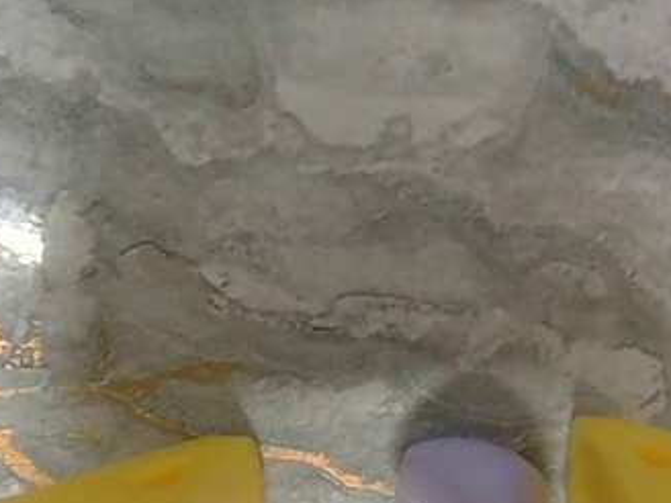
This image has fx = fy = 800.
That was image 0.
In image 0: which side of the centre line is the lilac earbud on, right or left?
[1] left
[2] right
2
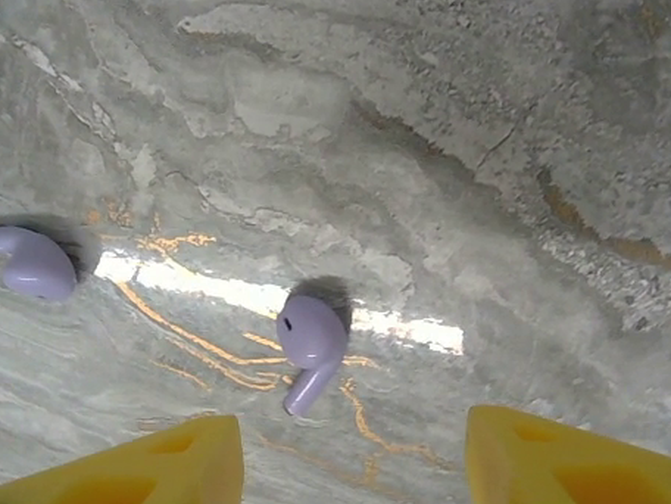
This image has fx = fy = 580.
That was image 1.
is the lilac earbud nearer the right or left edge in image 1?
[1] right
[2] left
2
